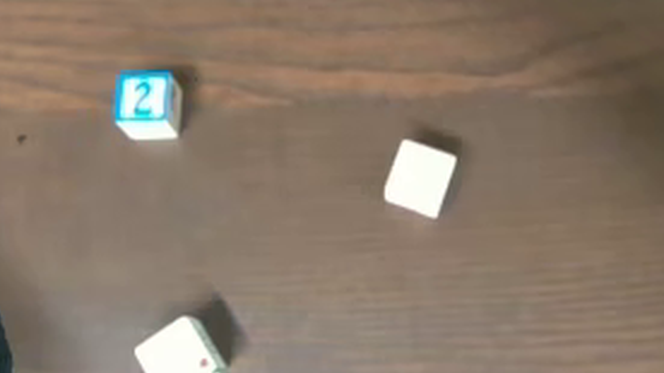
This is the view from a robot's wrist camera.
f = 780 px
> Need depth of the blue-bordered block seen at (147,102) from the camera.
Around 43.3 cm
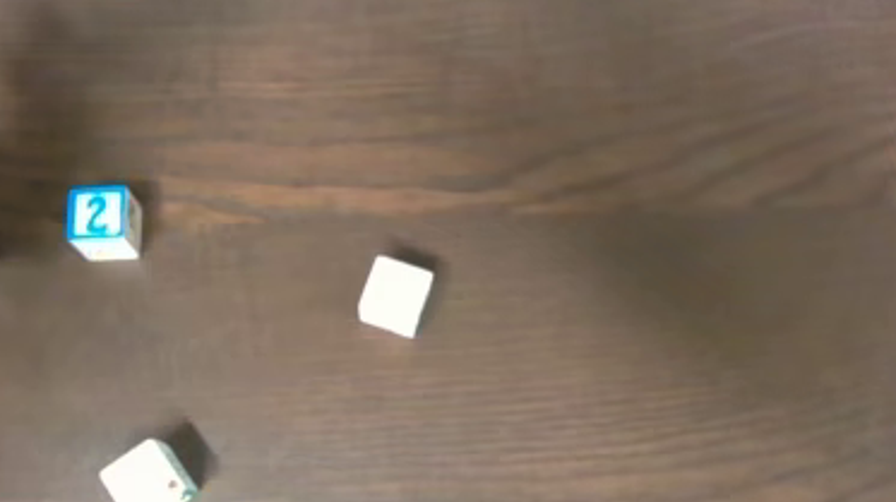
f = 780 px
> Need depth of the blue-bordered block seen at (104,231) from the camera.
Around 39.9 cm
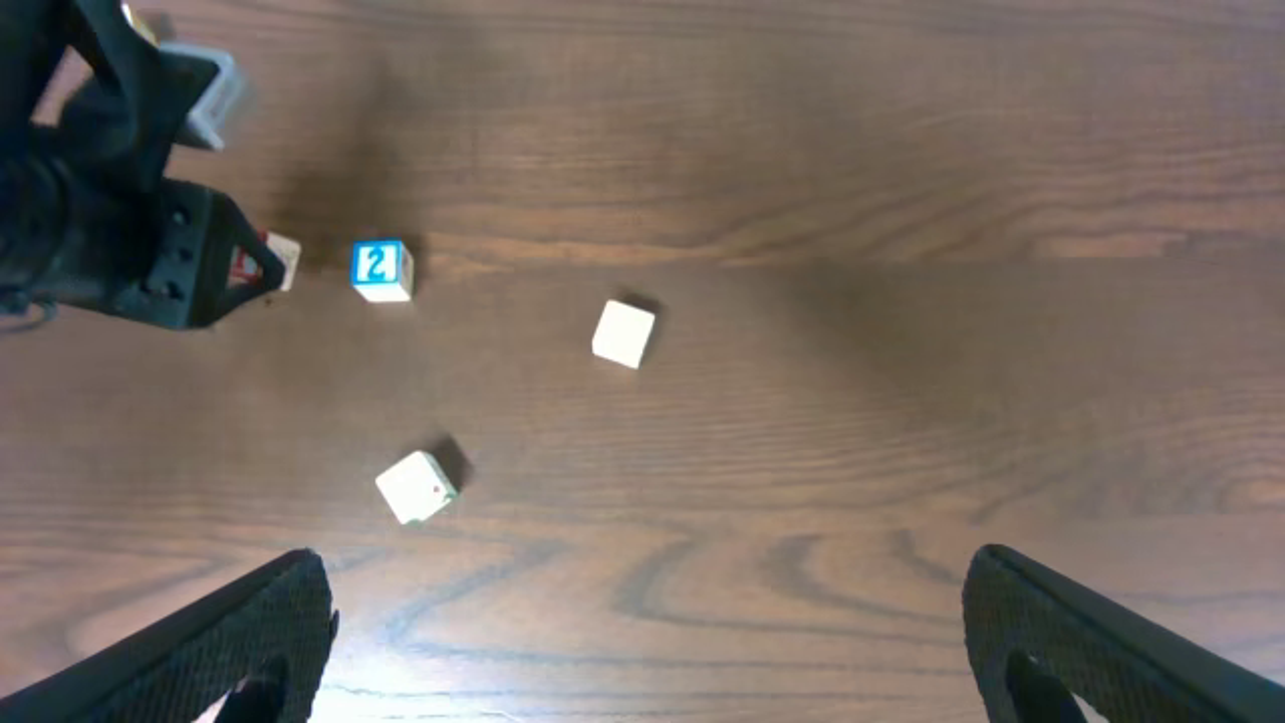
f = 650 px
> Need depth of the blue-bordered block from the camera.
Around 40.5 cm
